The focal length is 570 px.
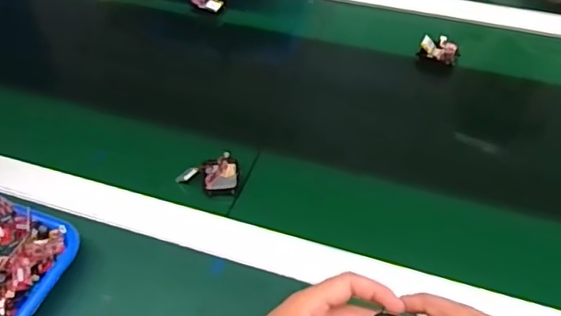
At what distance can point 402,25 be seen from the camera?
0.875 metres

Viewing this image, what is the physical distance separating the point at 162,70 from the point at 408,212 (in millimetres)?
751

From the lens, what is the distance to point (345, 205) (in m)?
0.623

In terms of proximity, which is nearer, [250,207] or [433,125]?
[250,207]

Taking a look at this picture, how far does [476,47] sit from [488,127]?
7.61 inches

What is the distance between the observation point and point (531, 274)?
58.7 centimetres

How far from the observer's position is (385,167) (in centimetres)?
108.9

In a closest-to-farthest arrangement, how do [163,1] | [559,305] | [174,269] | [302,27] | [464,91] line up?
1. [174,269]
2. [559,305]
3. [302,27]
4. [464,91]
5. [163,1]

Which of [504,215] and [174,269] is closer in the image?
[174,269]

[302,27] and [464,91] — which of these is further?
[464,91]

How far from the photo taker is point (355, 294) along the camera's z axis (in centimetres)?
41.5

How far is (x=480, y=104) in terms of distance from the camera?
1019mm

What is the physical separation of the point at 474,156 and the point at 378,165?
0.574 ft

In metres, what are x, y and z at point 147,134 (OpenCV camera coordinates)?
(-0.265, -0.047, 1.146)

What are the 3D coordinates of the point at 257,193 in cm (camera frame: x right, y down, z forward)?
(-2.4, 3.6, 57.9)

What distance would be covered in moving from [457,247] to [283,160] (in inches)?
8.16

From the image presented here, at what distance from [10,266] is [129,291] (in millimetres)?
99

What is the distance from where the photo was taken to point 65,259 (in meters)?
0.485

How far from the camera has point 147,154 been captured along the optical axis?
3.680 feet

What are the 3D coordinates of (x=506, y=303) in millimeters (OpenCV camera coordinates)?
(229, 147, 580)

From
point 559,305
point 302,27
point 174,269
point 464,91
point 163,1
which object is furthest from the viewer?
point 163,1

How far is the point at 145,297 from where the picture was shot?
1.634ft

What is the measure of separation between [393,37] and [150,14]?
1.721 feet
